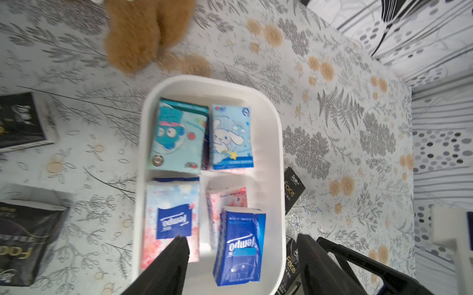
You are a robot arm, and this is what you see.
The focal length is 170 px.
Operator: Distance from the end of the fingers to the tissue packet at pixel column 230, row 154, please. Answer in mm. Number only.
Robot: 109
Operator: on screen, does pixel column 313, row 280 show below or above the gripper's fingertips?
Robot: below
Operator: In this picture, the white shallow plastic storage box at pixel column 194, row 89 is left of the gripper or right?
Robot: left
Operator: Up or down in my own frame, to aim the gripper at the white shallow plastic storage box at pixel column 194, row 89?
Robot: up
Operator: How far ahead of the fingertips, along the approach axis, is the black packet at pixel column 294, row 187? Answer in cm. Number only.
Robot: 15.8
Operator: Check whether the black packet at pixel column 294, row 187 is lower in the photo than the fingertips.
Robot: no
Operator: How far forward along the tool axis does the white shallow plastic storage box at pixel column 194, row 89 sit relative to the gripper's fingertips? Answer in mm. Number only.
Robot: 141
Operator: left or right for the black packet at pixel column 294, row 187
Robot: right
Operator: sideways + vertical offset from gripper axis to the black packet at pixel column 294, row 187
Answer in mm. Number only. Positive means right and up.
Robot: [92, -92]
